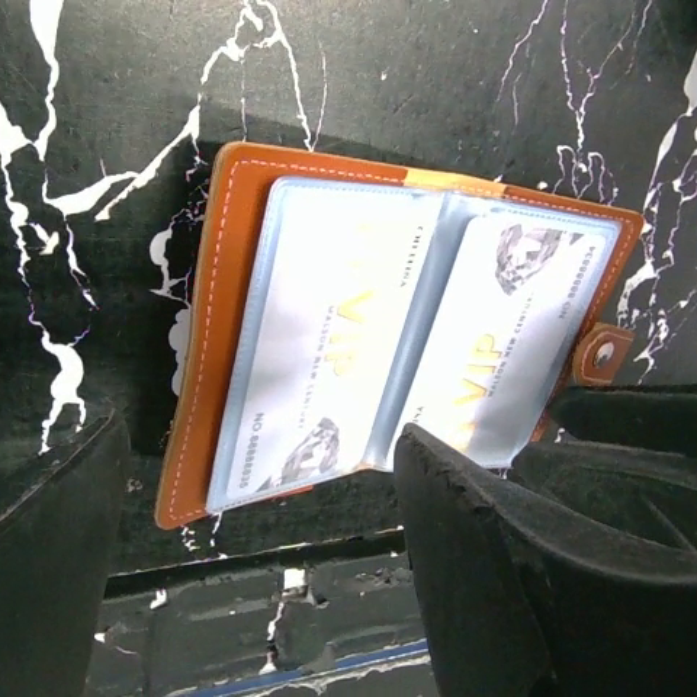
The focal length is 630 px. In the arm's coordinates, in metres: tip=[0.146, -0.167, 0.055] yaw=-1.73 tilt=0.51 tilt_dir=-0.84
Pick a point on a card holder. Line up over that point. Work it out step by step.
Card holder: pixel (249, 166)
Going straight down, the gripper lands at: (237, 399)
Offset right in the picture ≈ 0.003 m
Offset up in the picture ≈ 0.058 m
Picture right, in the arm's axes = (cos(yaw), sin(yaw)) = (cos(-1.73), sin(-1.73)) = (-0.159, -0.987)
Picture up, in the arm's axes = (-sin(yaw), cos(yaw)) = (0.987, -0.159)
Move = offset right * picture right + offset up * picture up = 0.003 * (-0.159, -0.987) + 0.058 * (0.987, -0.159) = (0.057, -0.012) m
New position = tip + move = (0.146, -0.167) + (0.057, -0.012) = (0.203, -0.179) m
Length of the move = sqrt(0.057^2 + (-0.012)^2) = 0.058 m
Already lined up (within 0.02 m)? 0.058 >= 0.02, so no
